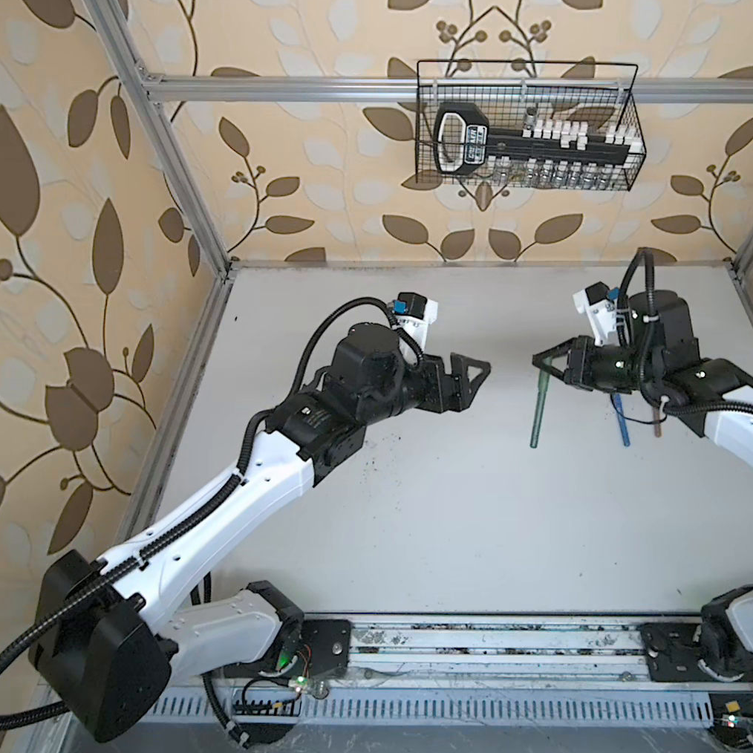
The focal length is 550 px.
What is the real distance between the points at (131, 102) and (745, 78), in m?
1.048
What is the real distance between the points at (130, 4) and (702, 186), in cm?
106.1
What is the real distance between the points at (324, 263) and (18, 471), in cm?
70.2
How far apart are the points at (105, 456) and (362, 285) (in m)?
0.570
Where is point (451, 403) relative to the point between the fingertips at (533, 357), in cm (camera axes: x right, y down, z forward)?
-12.2, 4.7, -13.5
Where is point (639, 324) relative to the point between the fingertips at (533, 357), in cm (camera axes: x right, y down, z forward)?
9.8, -5.0, -16.8
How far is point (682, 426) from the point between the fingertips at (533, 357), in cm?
24.6
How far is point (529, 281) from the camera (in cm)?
121.9
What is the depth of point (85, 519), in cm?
82.7
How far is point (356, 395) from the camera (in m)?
0.567
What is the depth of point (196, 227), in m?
1.159
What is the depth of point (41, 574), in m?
0.411
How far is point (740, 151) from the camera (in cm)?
103.5
